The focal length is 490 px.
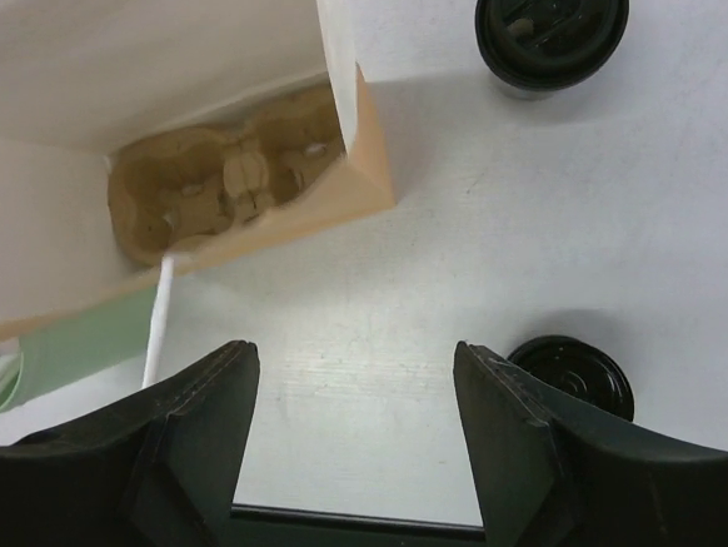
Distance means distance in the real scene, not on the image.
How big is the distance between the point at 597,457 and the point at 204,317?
44.6 cm

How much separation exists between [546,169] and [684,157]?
0.101 metres

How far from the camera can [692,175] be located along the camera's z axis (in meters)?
0.373

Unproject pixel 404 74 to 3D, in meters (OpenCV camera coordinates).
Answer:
(0.034, -0.167, 0.409)

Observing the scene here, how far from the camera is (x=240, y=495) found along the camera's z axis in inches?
18.84

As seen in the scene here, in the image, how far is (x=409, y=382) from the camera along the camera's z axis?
17.05 inches

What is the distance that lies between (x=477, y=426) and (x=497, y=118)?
0.332m

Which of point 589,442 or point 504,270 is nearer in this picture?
point 589,442

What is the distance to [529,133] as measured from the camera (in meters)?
0.394

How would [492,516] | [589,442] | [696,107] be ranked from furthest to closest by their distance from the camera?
[696,107] > [492,516] > [589,442]

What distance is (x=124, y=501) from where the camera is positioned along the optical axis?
0.066 metres

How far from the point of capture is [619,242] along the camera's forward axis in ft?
1.272

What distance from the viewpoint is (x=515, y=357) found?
37.5cm

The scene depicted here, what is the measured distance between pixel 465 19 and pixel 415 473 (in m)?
0.389

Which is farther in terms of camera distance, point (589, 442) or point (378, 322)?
point (378, 322)

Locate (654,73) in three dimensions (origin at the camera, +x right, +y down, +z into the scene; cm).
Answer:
(22.1, -15.2, 37.1)

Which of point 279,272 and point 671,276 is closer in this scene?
point 671,276

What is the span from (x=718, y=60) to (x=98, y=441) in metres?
0.457

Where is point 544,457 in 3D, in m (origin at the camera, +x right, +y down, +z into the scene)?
(0.028, 0.028, 0.076)

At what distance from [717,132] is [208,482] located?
42.5cm

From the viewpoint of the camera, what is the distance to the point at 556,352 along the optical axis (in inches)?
14.20

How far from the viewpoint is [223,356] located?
0.124 m

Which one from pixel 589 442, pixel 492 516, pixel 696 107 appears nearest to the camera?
pixel 589 442
